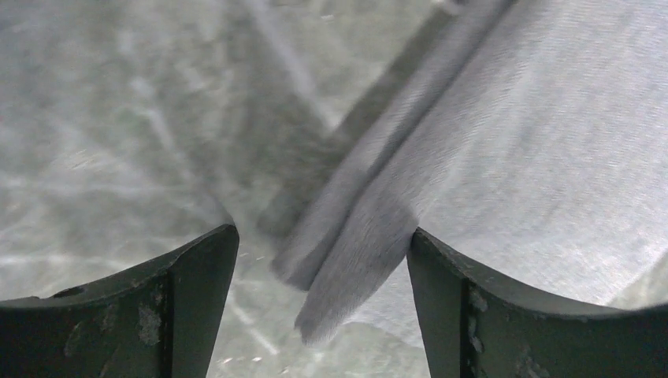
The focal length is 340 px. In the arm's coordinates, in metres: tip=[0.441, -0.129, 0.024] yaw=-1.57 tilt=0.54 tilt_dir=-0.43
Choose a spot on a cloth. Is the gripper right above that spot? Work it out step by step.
Cloth: pixel (522, 171)
Spot straight below the gripper: (317, 226)
Gap right in the picture ≈ 0.111 m
Gap up in the picture ≈ 0.015 m
Picture right, in the arm's axes = (cos(yaw), sin(yaw)) = (cos(-1.57), sin(-1.57)) = (0.001, -1.000)
Picture up, in the arm's axes = (-sin(yaw), cos(yaw)) = (1.000, 0.001)
Move = gap right * picture right + gap up * picture up = 0.111 * (0.001, -1.000) + 0.015 * (1.000, 0.001) = (0.015, -0.111) m
Target = tip + move = (0.441, -0.129) + (0.015, -0.111) = (0.456, -0.240) m
Distance to move = sqrt(0.015^2 + (-0.111)^2) = 0.112 m
Lined up (within 0.02 m)? 0.112 >= 0.02, so no
